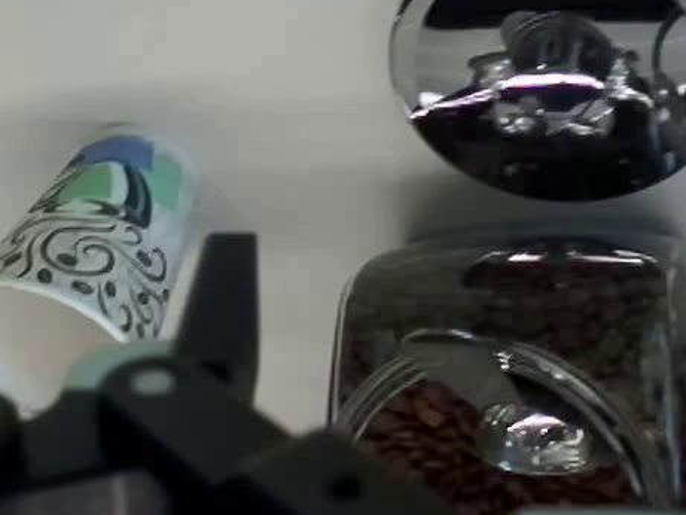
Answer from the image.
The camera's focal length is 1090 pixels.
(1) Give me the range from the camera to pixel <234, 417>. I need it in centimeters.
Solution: Around 11.0 centimeters
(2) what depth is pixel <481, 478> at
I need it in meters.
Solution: Around 0.406 meters
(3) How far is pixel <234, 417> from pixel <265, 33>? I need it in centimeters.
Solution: Around 34.3 centimeters
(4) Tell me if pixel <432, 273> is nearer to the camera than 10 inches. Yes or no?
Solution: No
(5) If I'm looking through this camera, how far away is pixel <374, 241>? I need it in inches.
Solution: Around 19.9 inches
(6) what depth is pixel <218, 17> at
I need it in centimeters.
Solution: Around 43.5 centimeters
